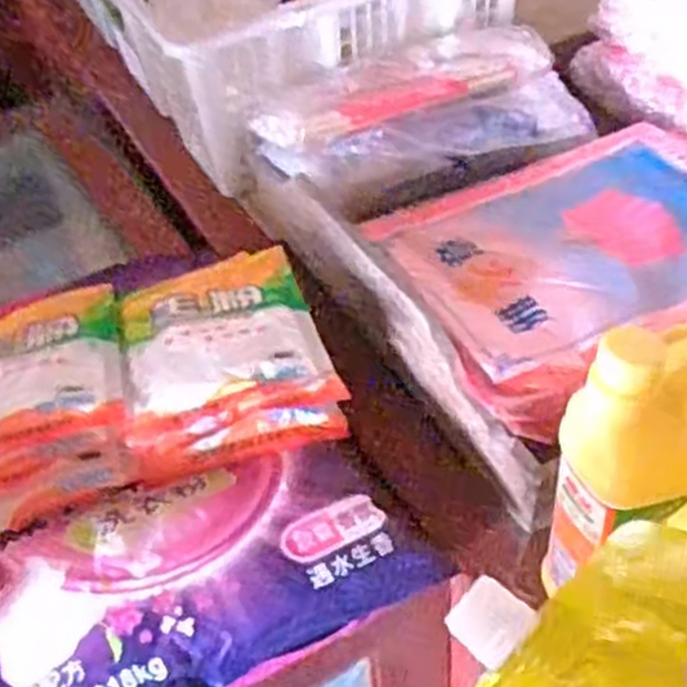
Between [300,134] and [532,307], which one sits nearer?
[532,307]

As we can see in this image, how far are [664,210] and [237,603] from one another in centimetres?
41.8

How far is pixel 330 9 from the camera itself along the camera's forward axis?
77.0 centimetres

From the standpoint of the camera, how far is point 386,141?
0.742m

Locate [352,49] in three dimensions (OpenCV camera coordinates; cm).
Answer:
(0.8, -24.4, 80.2)

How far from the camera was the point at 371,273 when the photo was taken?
0.648 m

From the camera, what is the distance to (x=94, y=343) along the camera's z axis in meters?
0.630

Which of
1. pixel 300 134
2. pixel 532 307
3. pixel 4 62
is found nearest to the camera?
pixel 532 307

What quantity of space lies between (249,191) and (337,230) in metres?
0.185

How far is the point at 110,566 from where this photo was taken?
534 millimetres

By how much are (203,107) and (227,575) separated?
42.3cm

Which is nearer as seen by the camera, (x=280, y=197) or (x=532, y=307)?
(x=532, y=307)

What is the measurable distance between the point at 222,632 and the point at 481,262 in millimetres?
315

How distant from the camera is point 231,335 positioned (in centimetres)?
61.5

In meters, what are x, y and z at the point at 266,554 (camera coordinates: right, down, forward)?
(-0.044, 0.121, 0.534)

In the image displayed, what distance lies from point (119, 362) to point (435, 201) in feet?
0.879

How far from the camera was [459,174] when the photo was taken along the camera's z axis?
73.1 centimetres

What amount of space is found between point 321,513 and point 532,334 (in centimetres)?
18.3

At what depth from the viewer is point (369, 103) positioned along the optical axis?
0.733 meters

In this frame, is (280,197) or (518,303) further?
(280,197)

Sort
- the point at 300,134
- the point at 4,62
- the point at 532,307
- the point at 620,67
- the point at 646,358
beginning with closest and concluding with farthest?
the point at 646,358 < the point at 532,307 < the point at 300,134 < the point at 620,67 < the point at 4,62

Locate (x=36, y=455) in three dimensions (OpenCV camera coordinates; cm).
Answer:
(-18.1, 6.7, 56.4)

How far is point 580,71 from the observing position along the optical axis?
0.873 m
